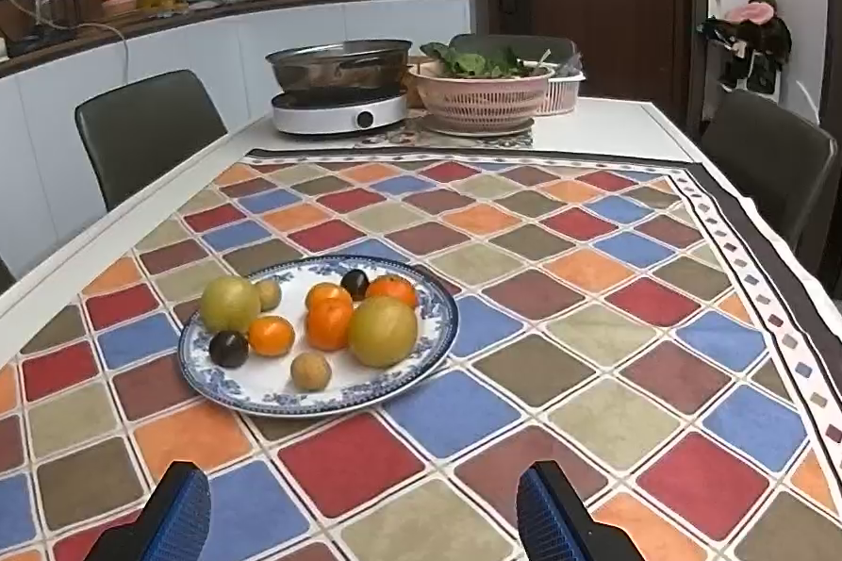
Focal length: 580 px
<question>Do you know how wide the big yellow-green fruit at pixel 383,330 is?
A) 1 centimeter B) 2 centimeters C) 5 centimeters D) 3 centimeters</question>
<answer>C</answer>
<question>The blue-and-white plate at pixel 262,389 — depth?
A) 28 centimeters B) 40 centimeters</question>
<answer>B</answer>
